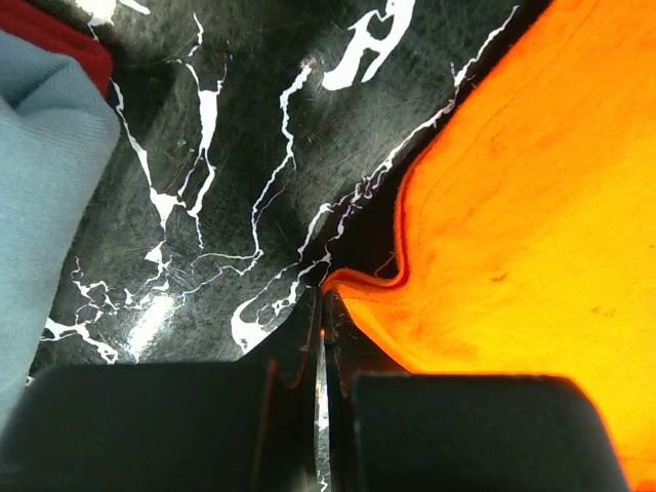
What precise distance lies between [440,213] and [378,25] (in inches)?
2.52

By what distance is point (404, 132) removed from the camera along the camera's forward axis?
0.420 feet

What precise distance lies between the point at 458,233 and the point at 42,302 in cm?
13.0

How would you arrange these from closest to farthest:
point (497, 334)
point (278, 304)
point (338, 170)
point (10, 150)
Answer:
point (10, 150)
point (338, 170)
point (278, 304)
point (497, 334)

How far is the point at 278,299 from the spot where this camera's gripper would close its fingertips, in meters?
0.020

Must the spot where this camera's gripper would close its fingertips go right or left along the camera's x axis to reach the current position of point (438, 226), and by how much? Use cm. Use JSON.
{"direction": "right", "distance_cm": 4.1}

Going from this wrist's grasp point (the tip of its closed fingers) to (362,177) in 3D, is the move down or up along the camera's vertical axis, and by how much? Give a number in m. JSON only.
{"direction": "up", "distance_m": 0.043}

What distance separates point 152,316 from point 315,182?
3.14 inches

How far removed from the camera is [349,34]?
0.353ft

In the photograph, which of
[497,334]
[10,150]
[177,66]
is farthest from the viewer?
[497,334]

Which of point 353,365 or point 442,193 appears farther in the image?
point 442,193

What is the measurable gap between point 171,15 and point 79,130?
0.044m

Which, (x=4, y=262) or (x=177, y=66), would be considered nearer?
(x=4, y=262)

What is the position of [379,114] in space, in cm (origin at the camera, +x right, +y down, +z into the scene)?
(1.5, -4.2, 12.3)

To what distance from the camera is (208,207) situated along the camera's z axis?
0.128 meters

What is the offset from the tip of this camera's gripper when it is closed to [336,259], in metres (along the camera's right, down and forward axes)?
(0.005, -0.015, 0.003)

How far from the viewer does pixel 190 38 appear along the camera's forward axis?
0.328 ft

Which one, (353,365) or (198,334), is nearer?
(353,365)

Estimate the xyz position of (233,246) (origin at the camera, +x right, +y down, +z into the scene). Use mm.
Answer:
(-34, -1, 139)

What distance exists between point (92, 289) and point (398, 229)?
0.109 m

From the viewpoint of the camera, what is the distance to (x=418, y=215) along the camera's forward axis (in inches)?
5.52

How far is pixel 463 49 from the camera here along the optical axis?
11.6cm

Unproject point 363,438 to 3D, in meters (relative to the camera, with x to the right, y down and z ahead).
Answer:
(0.003, 0.015, 0.032)

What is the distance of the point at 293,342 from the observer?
93mm

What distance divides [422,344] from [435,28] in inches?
4.86

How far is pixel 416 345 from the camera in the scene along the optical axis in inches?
6.92

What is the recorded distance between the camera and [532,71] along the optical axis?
0.122m
